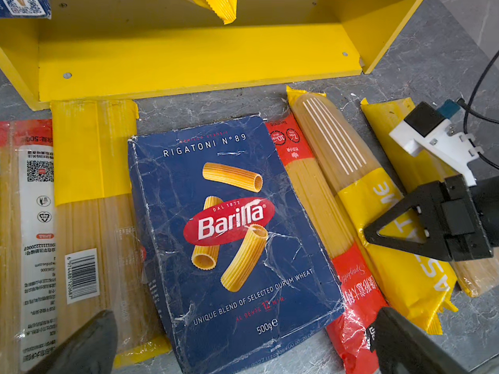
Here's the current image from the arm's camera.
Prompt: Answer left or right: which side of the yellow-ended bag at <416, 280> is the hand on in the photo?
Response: left

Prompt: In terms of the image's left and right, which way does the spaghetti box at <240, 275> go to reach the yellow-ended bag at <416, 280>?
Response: right

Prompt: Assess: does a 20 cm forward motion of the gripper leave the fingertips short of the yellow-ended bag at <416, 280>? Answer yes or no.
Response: no

